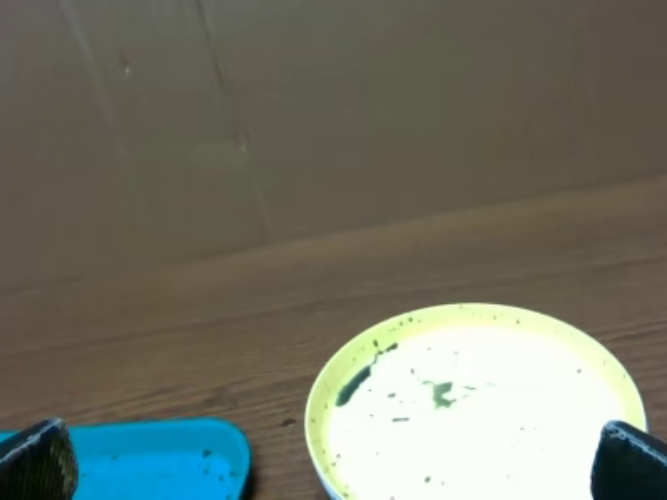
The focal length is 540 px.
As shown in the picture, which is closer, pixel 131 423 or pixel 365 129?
pixel 131 423

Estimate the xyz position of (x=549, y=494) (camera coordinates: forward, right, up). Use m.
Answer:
(0.265, 0.106, -0.120)

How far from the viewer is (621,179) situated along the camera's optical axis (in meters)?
0.572

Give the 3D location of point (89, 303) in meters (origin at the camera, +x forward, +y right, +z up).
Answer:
(0.618, -0.280, -0.061)

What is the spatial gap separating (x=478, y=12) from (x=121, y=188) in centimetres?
43.5

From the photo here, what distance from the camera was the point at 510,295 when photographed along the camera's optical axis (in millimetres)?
439

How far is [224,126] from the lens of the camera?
1.941 feet

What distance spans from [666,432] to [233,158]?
0.474 m

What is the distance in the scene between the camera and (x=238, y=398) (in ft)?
1.327

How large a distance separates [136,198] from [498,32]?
43.7cm

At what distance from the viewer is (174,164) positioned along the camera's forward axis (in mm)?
616

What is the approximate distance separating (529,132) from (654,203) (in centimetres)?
13.7

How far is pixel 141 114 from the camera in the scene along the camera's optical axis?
23.39 inches

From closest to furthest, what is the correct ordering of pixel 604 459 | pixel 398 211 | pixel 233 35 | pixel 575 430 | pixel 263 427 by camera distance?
pixel 604 459 → pixel 575 430 → pixel 263 427 → pixel 233 35 → pixel 398 211

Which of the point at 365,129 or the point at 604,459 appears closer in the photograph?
the point at 604,459

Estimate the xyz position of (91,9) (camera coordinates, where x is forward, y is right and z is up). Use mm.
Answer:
(548, -247, 246)

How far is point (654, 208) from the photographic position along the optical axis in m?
0.506

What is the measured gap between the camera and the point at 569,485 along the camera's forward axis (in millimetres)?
266

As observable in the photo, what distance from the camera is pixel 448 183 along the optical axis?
594 millimetres

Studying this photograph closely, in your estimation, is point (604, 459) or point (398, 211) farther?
point (398, 211)

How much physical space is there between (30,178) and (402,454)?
55.9 centimetres

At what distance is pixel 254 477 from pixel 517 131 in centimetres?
42.2

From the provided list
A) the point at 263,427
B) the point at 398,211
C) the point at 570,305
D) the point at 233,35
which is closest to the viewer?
the point at 263,427
